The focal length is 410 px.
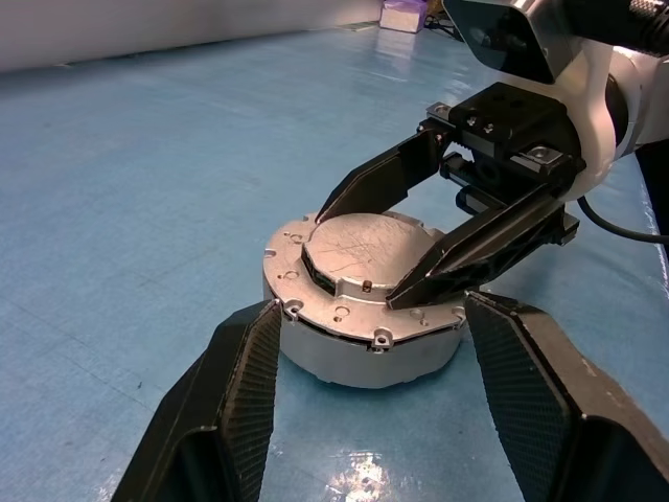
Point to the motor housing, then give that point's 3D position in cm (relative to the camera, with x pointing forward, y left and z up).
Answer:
[367, 354], at (14.4, -1.1, -3.4)

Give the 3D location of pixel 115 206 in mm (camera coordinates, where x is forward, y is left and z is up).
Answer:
(255, 136, 30)

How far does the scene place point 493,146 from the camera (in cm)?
16.0

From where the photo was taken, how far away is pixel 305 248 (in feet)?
0.564

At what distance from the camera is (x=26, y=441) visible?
0.446ft

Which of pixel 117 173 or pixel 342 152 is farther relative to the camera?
pixel 342 152

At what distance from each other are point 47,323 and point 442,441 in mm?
170

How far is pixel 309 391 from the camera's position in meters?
0.162

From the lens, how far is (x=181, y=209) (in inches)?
10.19

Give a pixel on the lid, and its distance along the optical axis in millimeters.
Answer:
[361, 245], 176 millimeters

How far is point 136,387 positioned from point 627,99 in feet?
0.761

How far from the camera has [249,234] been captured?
244 mm

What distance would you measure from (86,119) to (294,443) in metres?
0.355

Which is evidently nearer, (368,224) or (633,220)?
(368,224)

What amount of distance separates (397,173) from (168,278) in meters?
0.124

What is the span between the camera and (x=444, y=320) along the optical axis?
0.147 m

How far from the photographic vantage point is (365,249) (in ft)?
0.569

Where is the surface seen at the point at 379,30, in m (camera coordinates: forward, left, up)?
(0.908, -0.101, 0.500)

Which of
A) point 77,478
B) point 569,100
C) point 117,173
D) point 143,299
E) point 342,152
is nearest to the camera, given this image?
point 77,478
